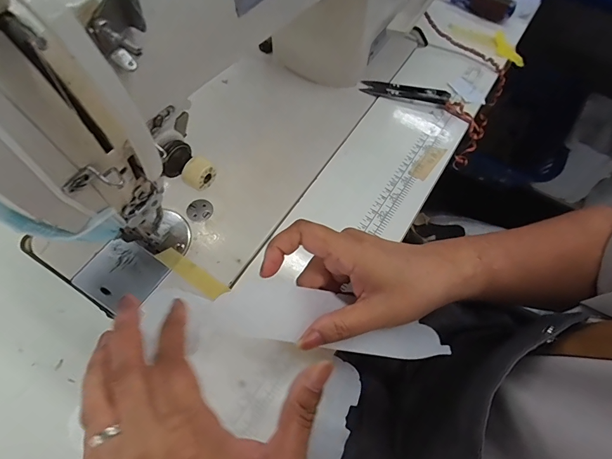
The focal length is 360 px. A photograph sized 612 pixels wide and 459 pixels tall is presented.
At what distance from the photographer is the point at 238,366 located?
0.956ft

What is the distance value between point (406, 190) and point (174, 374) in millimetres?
274

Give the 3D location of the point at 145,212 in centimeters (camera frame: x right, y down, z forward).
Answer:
(-11.7, -1.2, 27.3)

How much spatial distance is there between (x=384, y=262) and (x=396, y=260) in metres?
0.010

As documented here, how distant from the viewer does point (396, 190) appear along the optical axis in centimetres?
37.0

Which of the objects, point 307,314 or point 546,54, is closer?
point 307,314

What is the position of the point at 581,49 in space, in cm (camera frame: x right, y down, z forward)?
(46.1, -30.0, 58.1)

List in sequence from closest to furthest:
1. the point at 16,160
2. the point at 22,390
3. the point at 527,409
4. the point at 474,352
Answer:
the point at 16,160, the point at 527,409, the point at 22,390, the point at 474,352

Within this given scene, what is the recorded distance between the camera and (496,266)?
0.270 m

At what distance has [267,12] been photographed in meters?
0.385

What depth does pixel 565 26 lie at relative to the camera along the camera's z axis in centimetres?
55.5

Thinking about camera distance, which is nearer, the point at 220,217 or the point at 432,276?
the point at 432,276

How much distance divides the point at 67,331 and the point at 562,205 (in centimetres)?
108.4

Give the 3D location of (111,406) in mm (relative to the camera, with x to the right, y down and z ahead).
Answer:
(-102, 94, 199)

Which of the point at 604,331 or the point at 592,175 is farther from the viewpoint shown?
the point at 592,175

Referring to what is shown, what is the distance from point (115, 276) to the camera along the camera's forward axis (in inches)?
12.86

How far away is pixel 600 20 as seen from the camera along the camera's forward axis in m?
0.517

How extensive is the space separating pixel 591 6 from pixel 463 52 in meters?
0.241

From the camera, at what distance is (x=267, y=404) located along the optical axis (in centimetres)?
28.4

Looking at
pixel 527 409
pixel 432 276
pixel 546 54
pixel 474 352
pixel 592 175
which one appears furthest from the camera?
pixel 592 175

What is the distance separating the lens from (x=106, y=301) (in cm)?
31.7

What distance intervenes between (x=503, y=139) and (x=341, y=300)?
917 millimetres

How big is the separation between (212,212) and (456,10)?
0.443 meters
